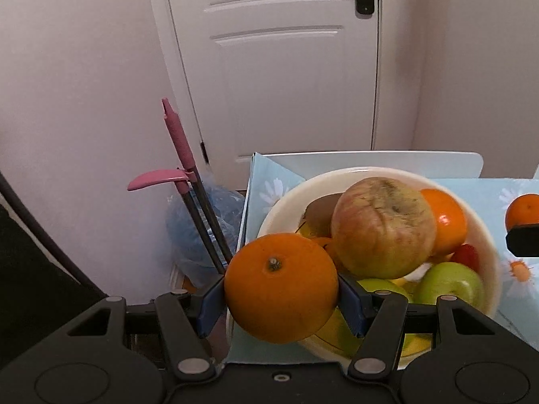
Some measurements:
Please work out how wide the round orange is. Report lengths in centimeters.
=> 5.1 centimetres
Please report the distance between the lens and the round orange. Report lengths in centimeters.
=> 12.2 centimetres
